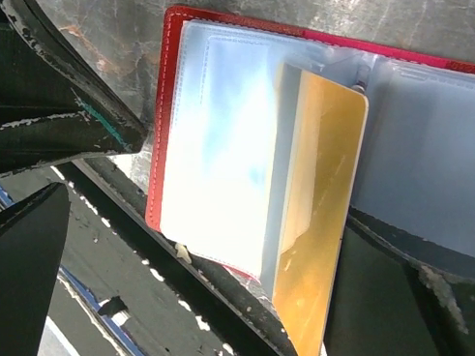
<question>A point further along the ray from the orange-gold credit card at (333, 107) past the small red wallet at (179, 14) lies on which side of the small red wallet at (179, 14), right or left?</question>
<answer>left</answer>
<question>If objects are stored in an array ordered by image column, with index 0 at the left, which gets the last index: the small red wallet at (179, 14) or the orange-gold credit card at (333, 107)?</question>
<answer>the orange-gold credit card</answer>
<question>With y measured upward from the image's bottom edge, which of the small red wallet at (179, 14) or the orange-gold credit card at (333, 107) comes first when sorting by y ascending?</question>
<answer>the orange-gold credit card</answer>
